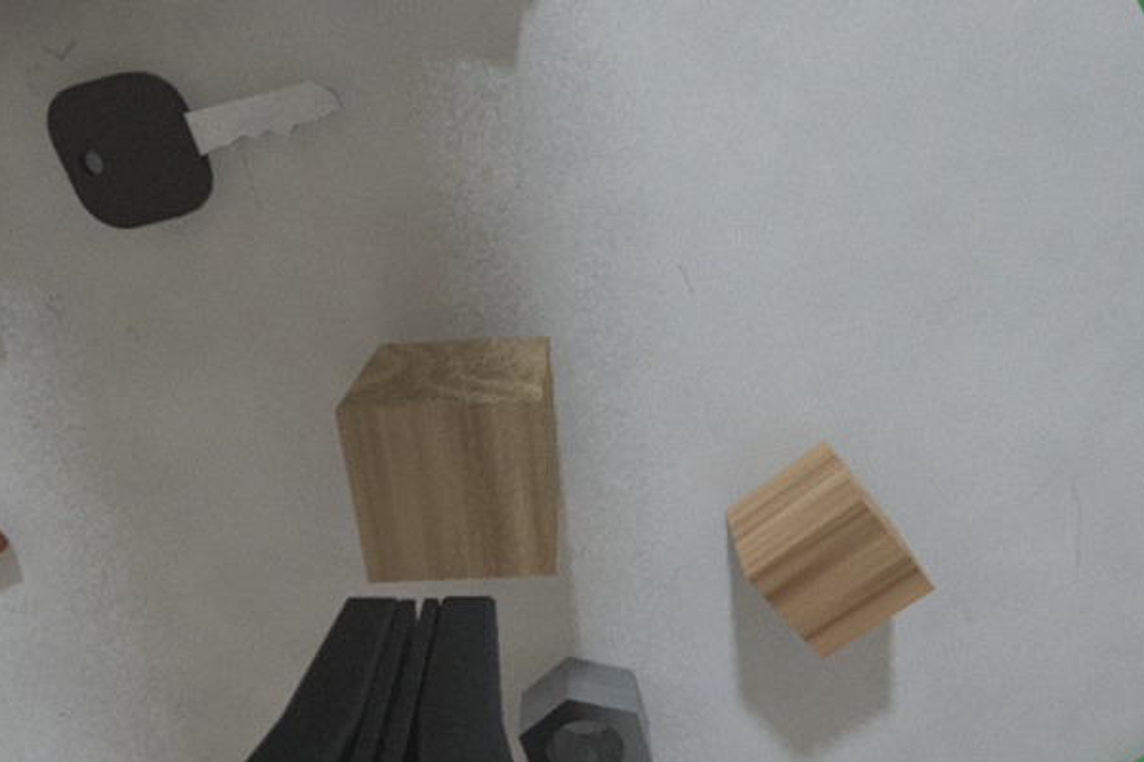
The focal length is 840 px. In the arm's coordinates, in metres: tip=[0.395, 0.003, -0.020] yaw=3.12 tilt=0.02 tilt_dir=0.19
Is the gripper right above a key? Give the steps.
Key: at (161, 142)
Where the gripper would land: (461, 497)
Offset right in the image ≈ -0.049 m
Offset up in the image ≈ 0.049 m
Image right, in the arm's axes = (cos(yaw), sin(yaw)) = (cos(3.12), sin(3.12)) = (-1.000, 0.022)
Image up, in the arm's axes = (-sin(yaw), cos(yaw)) = (-0.022, -1.000)
Move = offset right · image right + offset up · image up = -0.049 · (-1.000, 0.022) + 0.049 · (-0.022, -1.000) = (0.048, -0.050) m
Target = tip + move = (0.395, 0.003) + (0.048, -0.050) = (0.443, -0.047) m
Distance to move = √(0.048² + (-0.050)²) = 0.069 m
Lined up (within 0.02 m)? 0.069 ≥ 0.02, so no
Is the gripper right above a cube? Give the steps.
Cube: at (453, 459)
Where the gripper would land: (461, 497)
Offset right in the image ≈ -0.001 m
Offset up in the image ≈ 0.006 m
Image right, in the arm's axes = (cos(yaw), sin(yaw)) = (cos(3.12), sin(3.12)) = (-1.000, 0.022)
Image up, in the arm's axes = (-sin(yaw), cos(yaw)) = (-0.022, -1.000)
Move = offset right · image right + offset up · image up = -0.001 · (-1.000, 0.022) + 0.006 · (-0.022, -1.000) = (0.001, -0.006) m
Target = tip + move = (0.395, 0.003) + (0.001, -0.006) = (0.396, -0.003) m
Distance to move = √(0.001² + (-0.006)²) = 0.006 m
Lined up (within 0.02 m)? 0.006 < 0.02, so yes
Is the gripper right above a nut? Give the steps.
Nut: at (585, 753)
Where the gripper would land: (461, 497)
Offset right in the image ≈ 0.020 m
Offset up in the image ≈ -0.079 m
Image right, in the arm's axes = (cos(yaw), sin(yaw)) = (cos(3.12), sin(3.12)) = (-1.000, 0.022)
Image up, in the arm's axes = (-sin(yaw), cos(yaw)) = (-0.022, -1.000)
Move = offset right · image right + offset up · image up = 0.020 · (-1.000, 0.022) + (-0.079) · (-0.022, -1.000) = (-0.018, 0.079) m
Target = tip + move = (0.395, 0.003) + (-0.018, 0.079) = (0.377, 0.082) m
Distance to move = √((-0.018)² + 0.079²) = 0.081 m
Lined up (within 0.02 m)? 0.081 ≥ 0.02, so no
